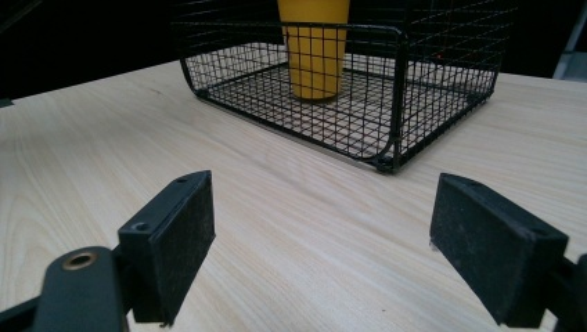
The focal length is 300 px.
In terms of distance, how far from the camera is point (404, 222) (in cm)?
19.1

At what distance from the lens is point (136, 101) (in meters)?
0.434

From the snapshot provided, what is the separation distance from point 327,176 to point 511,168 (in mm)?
142

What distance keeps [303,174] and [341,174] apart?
0.098ft

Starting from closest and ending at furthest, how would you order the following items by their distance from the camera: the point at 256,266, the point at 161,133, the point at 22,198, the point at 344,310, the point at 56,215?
the point at 344,310, the point at 256,266, the point at 56,215, the point at 22,198, the point at 161,133

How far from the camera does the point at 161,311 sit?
0.207 ft

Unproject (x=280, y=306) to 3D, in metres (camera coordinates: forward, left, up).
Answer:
(0.149, 0.006, -0.070)

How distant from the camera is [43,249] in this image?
19.5cm

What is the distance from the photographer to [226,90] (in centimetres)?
43.6

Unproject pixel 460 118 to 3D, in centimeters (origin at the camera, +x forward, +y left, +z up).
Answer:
(29.3, -16.4, 4.6)

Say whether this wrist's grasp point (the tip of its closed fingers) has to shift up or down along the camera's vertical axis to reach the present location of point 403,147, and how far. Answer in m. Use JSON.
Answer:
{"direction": "up", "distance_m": 0.023}

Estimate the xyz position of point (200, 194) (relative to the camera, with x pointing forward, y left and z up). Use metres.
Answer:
(0.082, 0.025, -0.008)

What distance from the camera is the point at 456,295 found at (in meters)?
0.147

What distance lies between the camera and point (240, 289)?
0.521 feet

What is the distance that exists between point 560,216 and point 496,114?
0.160 metres

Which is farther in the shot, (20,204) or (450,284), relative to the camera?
(20,204)

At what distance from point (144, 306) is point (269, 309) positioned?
9.7 centimetres

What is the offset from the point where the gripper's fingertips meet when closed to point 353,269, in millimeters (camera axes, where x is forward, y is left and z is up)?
(52, -24, -50)

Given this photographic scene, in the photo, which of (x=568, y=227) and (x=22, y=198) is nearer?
(x=568, y=227)

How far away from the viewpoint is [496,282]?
0.227 feet

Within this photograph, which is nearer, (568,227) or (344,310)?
(344,310)

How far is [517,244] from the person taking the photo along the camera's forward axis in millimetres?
63

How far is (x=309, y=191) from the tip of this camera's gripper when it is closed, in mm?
114

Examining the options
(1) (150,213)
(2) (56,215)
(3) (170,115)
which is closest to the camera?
(1) (150,213)

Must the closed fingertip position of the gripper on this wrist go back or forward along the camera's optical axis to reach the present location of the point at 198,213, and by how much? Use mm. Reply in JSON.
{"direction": "back", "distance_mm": 31}

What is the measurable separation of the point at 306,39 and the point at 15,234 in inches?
12.00

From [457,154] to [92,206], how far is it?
29.7 centimetres
